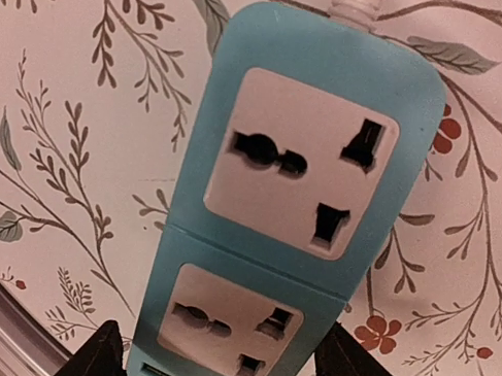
Answer right or left: which side of the blue power strip near (341,61) is the gripper on in the image? left
Direction check: does moving the teal power strip near (255,277) to the blue power strip near (341,61) mean going left or right in the image? right
In image coordinates, must the teal power strip near (255,277) move up or down to reach the blue power strip near (341,61)? up
